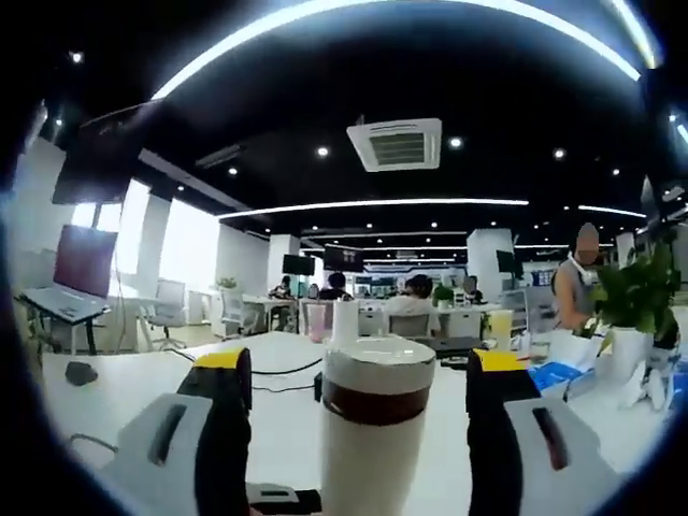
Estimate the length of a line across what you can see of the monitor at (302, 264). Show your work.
Real size ~ 55.5 cm
Edges: (283, 263), (314, 266)
Apparent size = sqrt((314 - 283)**2 + (266 - 263)**2) = 31 px
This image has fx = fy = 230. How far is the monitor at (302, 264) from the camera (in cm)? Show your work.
Distance = focal length * real size / apparent size = 230 * 55.5 / 31 = 411.8 cm
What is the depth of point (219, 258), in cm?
450.5
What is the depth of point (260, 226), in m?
5.565
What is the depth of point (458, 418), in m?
0.307
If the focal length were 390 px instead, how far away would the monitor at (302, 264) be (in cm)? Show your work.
Distance = focal length * real size / apparent size = 390 * 55.5 / 31 = 698.2 cm
